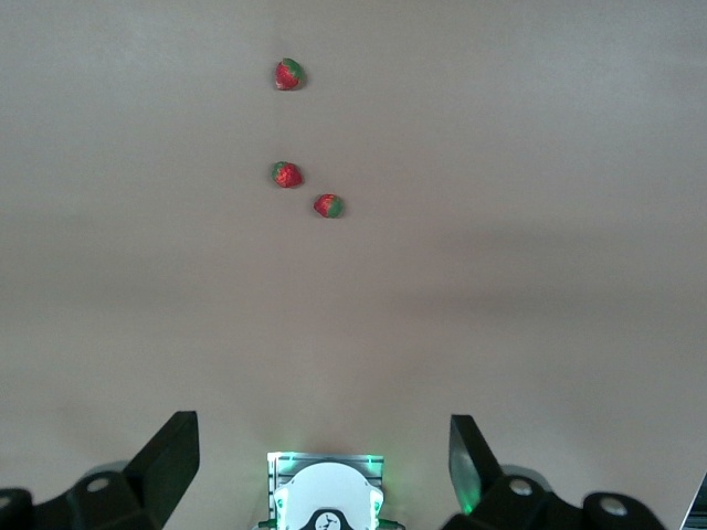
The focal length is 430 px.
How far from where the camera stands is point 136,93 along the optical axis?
525 millimetres

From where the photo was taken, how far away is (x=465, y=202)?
581 millimetres

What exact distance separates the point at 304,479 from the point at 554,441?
42.7cm

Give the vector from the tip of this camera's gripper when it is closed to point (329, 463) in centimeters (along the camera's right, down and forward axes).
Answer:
(-3.4, 27.2, 55.4)

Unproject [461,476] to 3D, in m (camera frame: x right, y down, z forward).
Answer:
(0.032, 0.065, 0.131)

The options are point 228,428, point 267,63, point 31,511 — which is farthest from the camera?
point 228,428

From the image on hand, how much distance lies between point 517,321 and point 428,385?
171 mm

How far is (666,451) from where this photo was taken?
0.74 meters

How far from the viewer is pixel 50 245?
1.930 feet

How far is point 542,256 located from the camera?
61.0 cm

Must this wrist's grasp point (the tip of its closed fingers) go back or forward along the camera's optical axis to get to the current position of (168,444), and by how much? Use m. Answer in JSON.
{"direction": "back", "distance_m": 0.038}

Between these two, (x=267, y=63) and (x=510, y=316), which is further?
(x=510, y=316)

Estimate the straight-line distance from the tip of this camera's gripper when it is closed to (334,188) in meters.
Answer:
0.44

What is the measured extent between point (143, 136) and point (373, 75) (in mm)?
303

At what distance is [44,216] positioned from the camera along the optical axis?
1.884 feet

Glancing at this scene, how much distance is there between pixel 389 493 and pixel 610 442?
1.289 ft

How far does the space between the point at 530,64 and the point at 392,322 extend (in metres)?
0.39

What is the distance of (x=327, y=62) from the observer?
51.8 centimetres

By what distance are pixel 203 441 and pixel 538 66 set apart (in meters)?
0.74

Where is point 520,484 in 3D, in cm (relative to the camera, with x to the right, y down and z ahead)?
(4.0, 5.3, 10.4)

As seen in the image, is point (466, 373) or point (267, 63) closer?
point (267, 63)

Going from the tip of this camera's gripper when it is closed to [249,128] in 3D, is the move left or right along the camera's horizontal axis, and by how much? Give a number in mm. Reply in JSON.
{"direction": "left", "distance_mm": 126}

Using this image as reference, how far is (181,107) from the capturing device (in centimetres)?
53.2

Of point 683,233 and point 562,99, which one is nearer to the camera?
point 562,99

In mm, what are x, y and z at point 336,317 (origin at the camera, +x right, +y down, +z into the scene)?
(-30, 75, 635)

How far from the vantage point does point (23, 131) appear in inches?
21.13

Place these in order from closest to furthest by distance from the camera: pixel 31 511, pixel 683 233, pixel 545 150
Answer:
pixel 31 511
pixel 545 150
pixel 683 233
